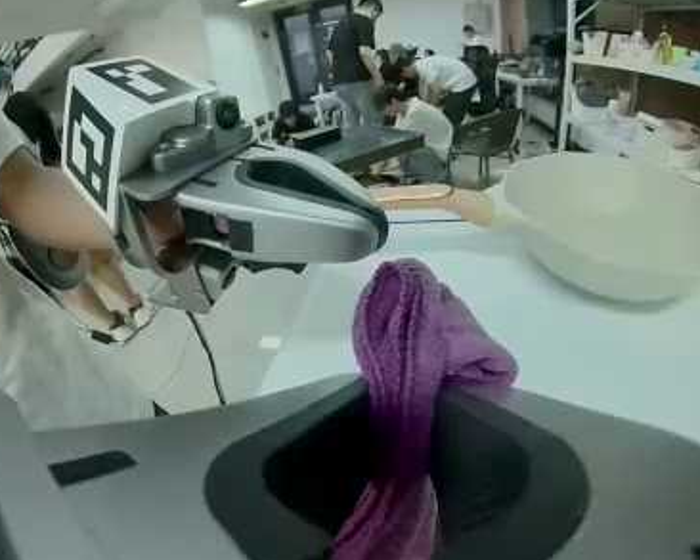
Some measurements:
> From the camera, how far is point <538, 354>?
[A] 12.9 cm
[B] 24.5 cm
B
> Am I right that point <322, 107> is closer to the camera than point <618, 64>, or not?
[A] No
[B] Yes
A
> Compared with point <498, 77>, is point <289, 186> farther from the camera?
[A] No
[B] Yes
A
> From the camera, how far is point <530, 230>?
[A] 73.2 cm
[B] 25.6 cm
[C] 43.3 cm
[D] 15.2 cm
B
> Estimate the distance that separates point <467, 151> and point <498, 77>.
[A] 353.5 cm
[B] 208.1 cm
B
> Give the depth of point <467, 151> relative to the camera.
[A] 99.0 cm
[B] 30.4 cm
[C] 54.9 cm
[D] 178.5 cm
D
